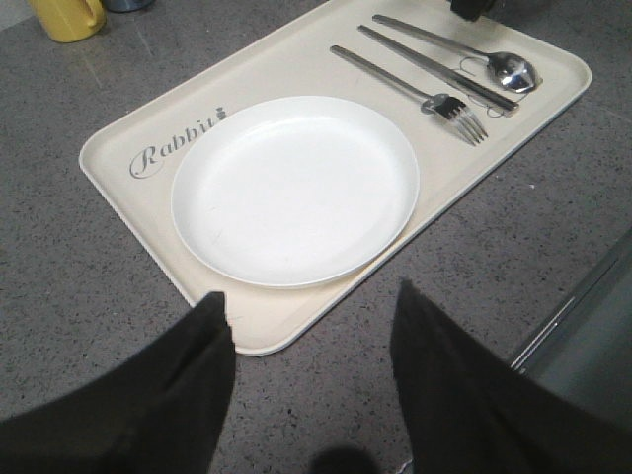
camera proximity pixel (279, 446) vs pixel (65, 178)	Pixel (279, 446)
Distance (pixel (214, 366), pixel (192, 287))	24.0 centimetres
camera-to-pixel (262, 229) distance	35.3 centimetres
greater camera distance (pixel (306, 320), pixel (543, 183))	Pixel (543, 183)
true distance pixel (279, 446) to pixel (306, 320)	7.1 centimetres
depth reading for pixel (192, 287)	32.9 centimetres
